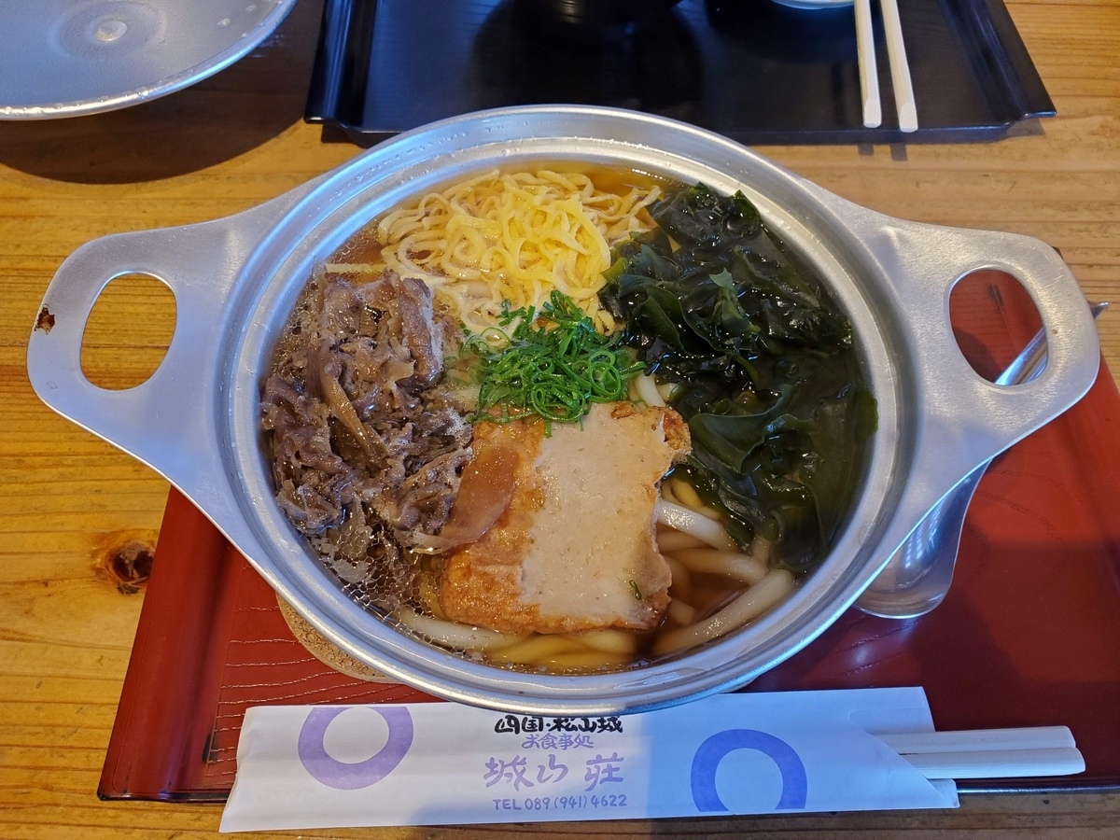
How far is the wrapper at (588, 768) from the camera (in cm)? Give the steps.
Opposite edges: (226, 803), (953, 781)
Real size ≈ 20.9 cm
Apparent size = √((953 − 226)² + (803 − 781)²) = 727 px
Focal length ≈ 840 px
Depth = focal length × real size / apparent size = 840 × 20.9 / 727 = 24.1 cm
